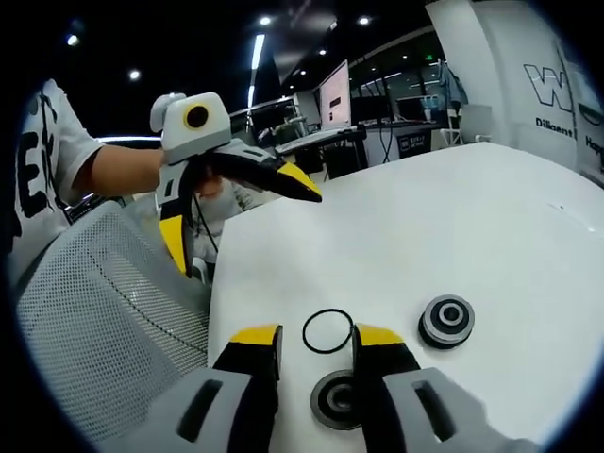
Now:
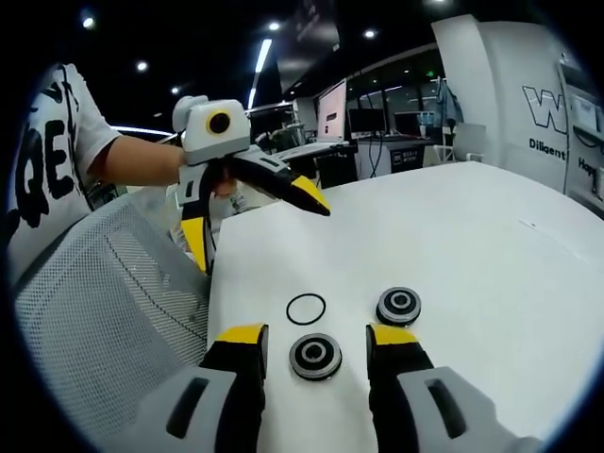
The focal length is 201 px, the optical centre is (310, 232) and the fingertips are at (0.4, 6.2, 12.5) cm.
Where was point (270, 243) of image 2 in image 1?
[276, 242]
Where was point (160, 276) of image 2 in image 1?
[152, 290]
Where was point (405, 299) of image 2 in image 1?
[456, 312]
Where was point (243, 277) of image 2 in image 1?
[246, 280]
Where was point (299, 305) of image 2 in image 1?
[318, 323]
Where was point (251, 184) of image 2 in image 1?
[236, 179]
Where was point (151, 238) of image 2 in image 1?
[137, 249]
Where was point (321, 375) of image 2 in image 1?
[349, 428]
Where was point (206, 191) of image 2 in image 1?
[187, 189]
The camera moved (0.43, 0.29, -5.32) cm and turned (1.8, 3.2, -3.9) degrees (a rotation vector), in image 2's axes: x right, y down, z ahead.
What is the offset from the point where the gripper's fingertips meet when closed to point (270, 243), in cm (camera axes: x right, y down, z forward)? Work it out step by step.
In image 1: (276, 242)
Lens distortion: small
Without the rotation = (276, 242) rotated by (-1.8, -3.2, 3.9) degrees = (263, 246)
Parallax in x = 263 − 270 = -7 px, too small to triangulate
Estimated depth ≈ 34.2 cm
Right of the camera ≈ -7.0 cm
Down from the camera ≈ 2.0 cm
Offset = (right, down, depth) − fingertips = (-7.0, 2.0, 34.2) − (0.4, 6.2, 12.5) = (-7.4, -4.2, 21.7) cm
If I closed now, would that point be between the fingertips? no
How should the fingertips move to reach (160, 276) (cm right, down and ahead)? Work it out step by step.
In image 1: (152, 290)
Lens distortion: too large to triangulate
Estimated depth ≈ 19.1 cm
Right of the camera ≈ -18.4 cm
Down from the camera ≈ 5.3 cm
Offset = (right, down, depth) − fingertips = (-18.4, 5.3, 19.1) − (0.4, 6.2, 12.5) = (-18.8, -0.9, 6.6) cm
If I closed now, would that point be between the fingertips? no
